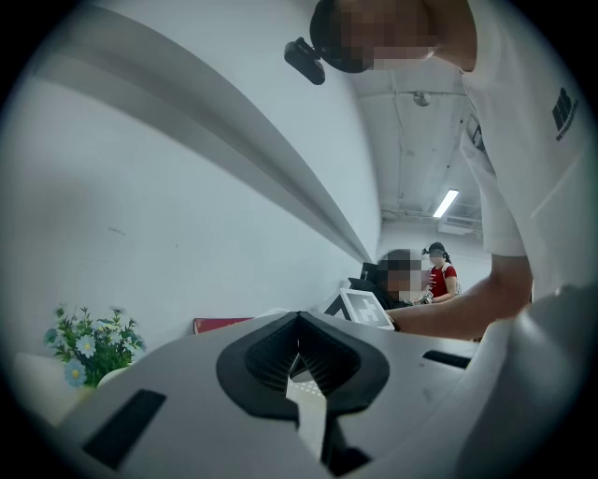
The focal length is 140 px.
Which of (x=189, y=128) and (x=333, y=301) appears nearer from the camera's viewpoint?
(x=333, y=301)

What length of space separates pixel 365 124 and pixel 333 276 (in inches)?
89.64

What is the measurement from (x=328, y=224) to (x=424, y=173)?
3.04 metres

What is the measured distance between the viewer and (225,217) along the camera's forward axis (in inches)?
18.12

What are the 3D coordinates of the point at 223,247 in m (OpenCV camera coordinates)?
(-0.282, 0.025, 0.468)

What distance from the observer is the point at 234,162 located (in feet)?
1.48

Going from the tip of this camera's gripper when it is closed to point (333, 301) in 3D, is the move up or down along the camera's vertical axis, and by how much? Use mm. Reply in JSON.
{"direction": "down", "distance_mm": 29}

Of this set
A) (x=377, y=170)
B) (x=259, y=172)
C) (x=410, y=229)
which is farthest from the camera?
(x=410, y=229)

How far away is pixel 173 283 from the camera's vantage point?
33.6 cm

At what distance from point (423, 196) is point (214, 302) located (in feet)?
15.14

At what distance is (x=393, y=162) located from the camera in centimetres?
241.7

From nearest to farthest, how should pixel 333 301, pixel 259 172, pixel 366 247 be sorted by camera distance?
pixel 333 301
pixel 259 172
pixel 366 247

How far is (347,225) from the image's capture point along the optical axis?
1.19 m

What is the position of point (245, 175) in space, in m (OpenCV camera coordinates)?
(-0.221, -0.253, 0.496)

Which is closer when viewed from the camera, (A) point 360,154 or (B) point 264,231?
(B) point 264,231

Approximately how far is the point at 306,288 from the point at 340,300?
0.86m

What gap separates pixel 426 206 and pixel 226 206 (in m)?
4.91

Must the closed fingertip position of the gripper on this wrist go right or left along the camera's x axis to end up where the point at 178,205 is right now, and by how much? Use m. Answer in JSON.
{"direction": "left", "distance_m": 0.372}

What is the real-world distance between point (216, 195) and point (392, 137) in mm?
2936

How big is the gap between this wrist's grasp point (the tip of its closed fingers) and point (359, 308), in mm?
85

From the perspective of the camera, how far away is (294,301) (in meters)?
0.87

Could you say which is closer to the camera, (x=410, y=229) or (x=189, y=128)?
(x=189, y=128)

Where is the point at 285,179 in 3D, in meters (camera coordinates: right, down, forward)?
(-0.085, -0.311, 0.678)

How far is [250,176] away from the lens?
51.7 cm

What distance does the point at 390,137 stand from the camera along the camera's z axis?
6.346 ft

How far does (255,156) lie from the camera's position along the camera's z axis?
1.695ft

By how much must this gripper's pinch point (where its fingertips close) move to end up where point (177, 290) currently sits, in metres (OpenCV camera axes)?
(-0.403, 0.105, 0.235)
